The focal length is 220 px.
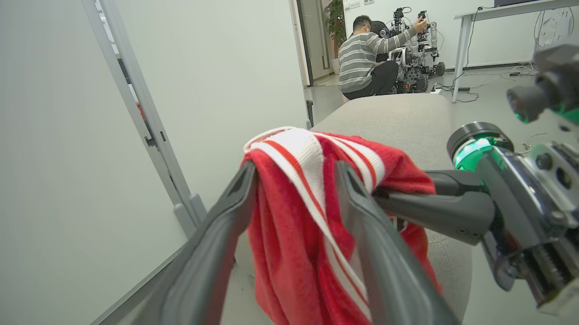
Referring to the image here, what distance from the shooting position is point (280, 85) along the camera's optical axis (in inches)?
50.53

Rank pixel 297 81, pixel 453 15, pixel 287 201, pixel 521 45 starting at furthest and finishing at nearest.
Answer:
1. pixel 453 15
2. pixel 521 45
3. pixel 297 81
4. pixel 287 201

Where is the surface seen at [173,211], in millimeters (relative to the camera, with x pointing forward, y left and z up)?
(789, 415, -204)

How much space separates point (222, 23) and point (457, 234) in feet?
3.51

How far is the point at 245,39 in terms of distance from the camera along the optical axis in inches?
40.87

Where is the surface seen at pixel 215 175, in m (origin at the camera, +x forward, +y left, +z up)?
(0.935, 0.307, -0.089)

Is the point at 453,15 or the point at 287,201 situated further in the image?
the point at 453,15

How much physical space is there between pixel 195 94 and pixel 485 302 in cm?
109.6

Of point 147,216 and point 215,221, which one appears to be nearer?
point 215,221

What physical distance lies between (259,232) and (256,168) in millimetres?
39

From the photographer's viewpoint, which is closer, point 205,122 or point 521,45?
point 205,122

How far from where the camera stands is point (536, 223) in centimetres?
9.2

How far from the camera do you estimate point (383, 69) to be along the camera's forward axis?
192.6 cm

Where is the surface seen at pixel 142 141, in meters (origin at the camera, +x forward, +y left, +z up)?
(0.696, 0.464, 0.040)

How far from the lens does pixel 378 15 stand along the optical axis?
306.6 cm

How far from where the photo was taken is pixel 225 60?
37.20 inches

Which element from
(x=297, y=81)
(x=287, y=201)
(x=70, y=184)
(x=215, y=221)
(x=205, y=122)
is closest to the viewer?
(x=215, y=221)

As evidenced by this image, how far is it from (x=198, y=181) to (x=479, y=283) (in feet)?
3.14

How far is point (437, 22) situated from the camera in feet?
9.24

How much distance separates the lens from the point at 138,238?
27.34 inches

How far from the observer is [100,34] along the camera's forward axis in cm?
58.6

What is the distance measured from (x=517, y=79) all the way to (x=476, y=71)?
0.68 metres

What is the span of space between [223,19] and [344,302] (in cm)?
108.3
